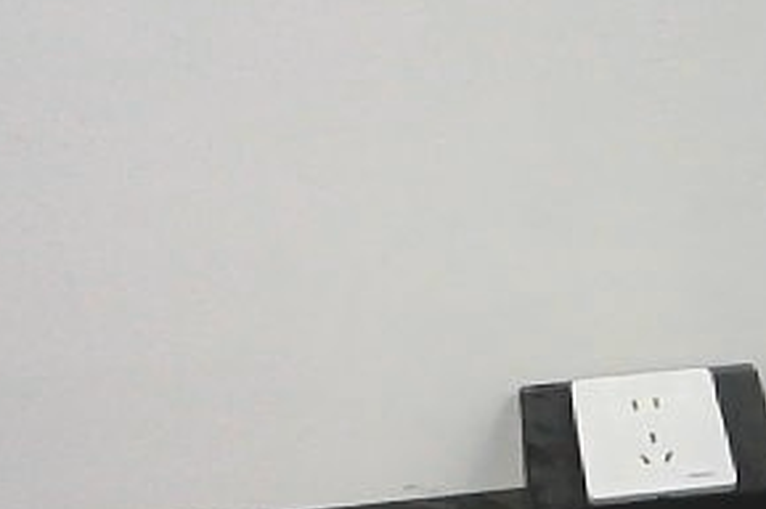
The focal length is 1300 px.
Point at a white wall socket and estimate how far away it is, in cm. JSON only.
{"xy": [648, 428], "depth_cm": 76.1}
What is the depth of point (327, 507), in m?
0.821
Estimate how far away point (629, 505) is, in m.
0.734
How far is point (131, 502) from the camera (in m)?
0.813
